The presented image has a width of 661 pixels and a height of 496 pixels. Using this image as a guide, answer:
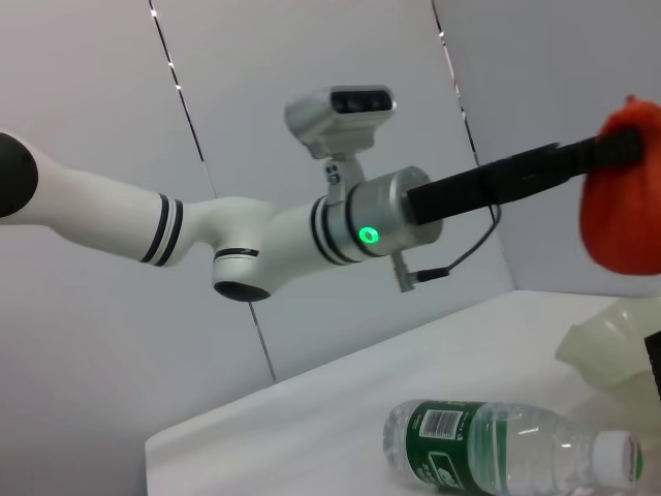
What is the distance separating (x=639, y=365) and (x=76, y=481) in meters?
0.723

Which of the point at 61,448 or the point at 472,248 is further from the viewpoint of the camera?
the point at 472,248

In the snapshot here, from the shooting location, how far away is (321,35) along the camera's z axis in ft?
3.037

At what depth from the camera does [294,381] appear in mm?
875

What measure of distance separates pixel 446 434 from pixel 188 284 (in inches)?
21.65

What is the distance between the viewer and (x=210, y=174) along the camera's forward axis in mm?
896

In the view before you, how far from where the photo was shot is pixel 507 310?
893mm

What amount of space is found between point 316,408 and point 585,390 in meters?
0.307

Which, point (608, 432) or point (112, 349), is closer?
point (608, 432)

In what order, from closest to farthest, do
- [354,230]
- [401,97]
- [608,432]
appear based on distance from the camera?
[608,432], [354,230], [401,97]

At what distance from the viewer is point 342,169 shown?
49.9 centimetres

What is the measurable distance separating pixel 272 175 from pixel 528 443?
60.8 cm

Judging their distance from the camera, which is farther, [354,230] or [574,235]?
[574,235]

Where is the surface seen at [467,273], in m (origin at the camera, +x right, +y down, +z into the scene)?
(0.204, 0.038, 0.983)

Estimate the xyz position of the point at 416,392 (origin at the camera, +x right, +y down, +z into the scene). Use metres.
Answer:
(0.087, 0.156, 0.685)

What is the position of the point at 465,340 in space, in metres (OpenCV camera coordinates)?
(0.166, 0.118, 0.812)

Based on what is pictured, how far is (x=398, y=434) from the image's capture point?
0.464 m

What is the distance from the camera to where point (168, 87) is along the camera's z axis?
881mm

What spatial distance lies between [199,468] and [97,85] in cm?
52.6

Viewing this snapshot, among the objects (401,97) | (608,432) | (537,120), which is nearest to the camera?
(608,432)

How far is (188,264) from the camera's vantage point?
35.12 inches

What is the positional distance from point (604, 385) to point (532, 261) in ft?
1.485

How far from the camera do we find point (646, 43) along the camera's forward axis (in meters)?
0.648
